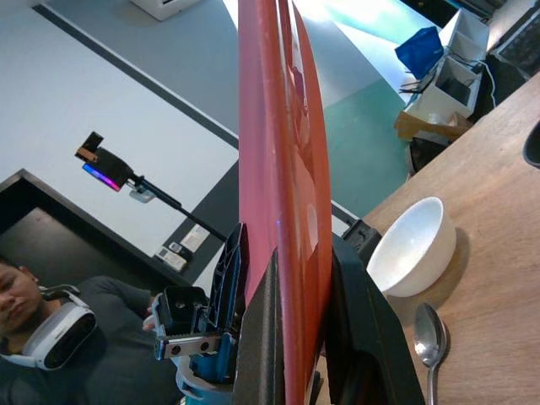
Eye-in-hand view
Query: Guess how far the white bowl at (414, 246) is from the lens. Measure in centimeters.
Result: about 47.2 cm
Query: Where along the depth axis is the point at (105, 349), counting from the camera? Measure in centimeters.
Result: about 90.3 cm
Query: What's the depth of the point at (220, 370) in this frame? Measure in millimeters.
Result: about 236 mm
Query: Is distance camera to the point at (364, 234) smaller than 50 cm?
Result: no
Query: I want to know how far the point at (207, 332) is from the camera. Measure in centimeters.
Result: about 24.1 cm
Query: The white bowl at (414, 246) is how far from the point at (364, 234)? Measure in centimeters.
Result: about 22.8 cm
